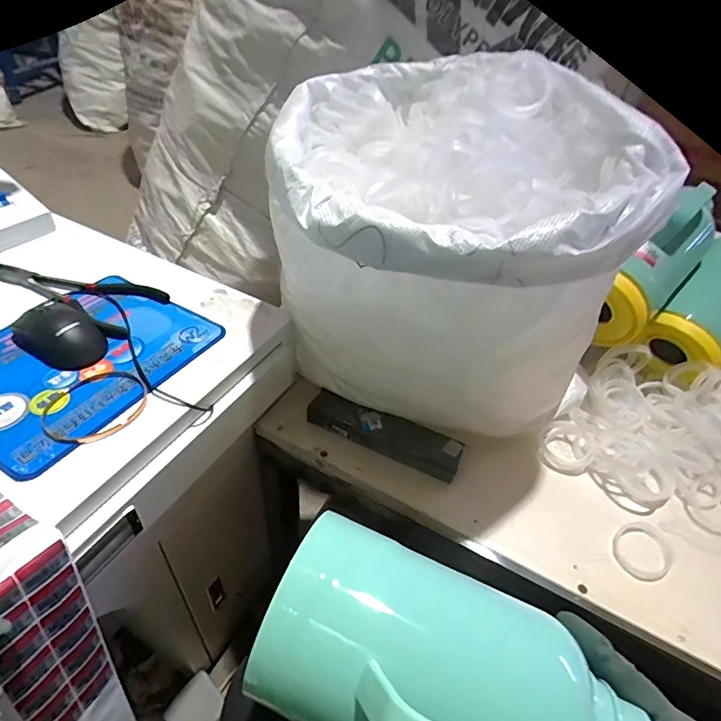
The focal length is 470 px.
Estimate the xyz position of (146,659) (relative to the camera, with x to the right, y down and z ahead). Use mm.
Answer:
(-400, 560, 884)

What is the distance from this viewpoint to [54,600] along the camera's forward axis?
359 millimetres

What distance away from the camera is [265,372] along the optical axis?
56.4 centimetres

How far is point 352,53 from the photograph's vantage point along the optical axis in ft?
2.296

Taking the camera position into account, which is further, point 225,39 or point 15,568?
point 225,39

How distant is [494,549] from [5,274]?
2.229 feet

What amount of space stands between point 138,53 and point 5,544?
2.339 meters

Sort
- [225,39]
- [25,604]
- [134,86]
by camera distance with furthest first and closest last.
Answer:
1. [134,86]
2. [225,39]
3. [25,604]

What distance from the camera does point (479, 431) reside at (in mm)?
589

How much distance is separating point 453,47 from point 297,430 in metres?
0.590

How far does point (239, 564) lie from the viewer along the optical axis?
2.558ft

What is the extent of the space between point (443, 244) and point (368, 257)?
6.2 cm

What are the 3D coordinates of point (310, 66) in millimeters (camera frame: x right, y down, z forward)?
(-75, -444, 714)

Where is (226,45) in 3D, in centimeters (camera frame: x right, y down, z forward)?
(-22.4, -52.6, 78.9)

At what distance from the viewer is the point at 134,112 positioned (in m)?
2.174

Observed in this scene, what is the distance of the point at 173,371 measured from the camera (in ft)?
1.653

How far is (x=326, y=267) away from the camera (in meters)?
0.434

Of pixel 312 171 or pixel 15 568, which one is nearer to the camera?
pixel 15 568

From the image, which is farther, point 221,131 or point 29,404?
point 221,131

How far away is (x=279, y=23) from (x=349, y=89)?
29.6 cm

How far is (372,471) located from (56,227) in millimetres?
586

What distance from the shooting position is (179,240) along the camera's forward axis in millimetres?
889

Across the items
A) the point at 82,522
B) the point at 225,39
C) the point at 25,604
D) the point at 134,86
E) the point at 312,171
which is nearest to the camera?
the point at 25,604
